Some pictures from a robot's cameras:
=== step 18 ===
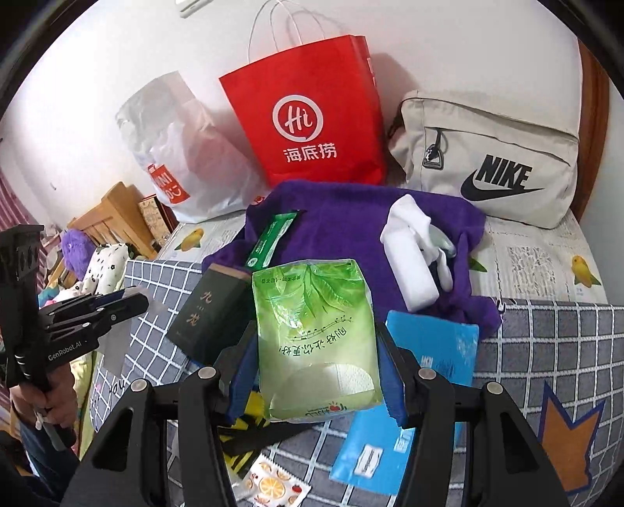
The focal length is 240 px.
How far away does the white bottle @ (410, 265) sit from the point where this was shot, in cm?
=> 21.9
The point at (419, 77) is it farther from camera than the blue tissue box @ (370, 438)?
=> yes
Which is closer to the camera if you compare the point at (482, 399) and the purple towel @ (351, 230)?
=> point at (482, 399)
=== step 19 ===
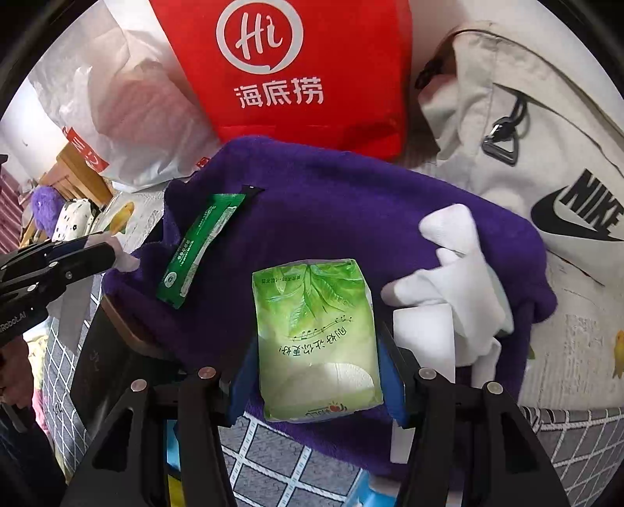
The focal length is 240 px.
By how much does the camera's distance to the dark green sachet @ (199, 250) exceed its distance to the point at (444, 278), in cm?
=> 9.5
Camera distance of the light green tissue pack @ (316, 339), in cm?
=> 10.2
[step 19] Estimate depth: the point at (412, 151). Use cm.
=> 24.3
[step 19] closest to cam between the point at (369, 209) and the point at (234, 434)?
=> point at (234, 434)
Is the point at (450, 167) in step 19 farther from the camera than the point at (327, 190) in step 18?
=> no
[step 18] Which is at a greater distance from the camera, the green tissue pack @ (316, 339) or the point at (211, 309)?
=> point at (211, 309)
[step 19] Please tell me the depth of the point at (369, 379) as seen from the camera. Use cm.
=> 9.4
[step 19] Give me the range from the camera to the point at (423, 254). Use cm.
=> 17.9
